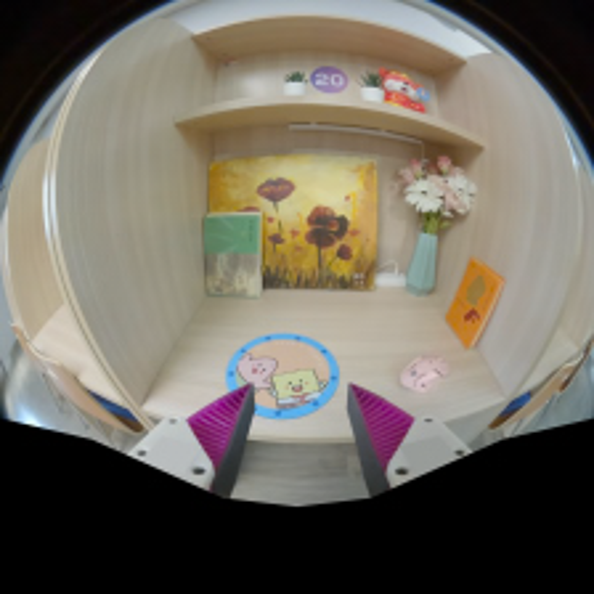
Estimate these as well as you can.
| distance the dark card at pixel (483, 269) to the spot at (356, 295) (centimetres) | not visible |
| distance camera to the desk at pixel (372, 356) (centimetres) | 46 |
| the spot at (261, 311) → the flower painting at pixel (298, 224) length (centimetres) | 26 |
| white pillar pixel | can't see any white pillar |
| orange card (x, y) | (475, 300) |
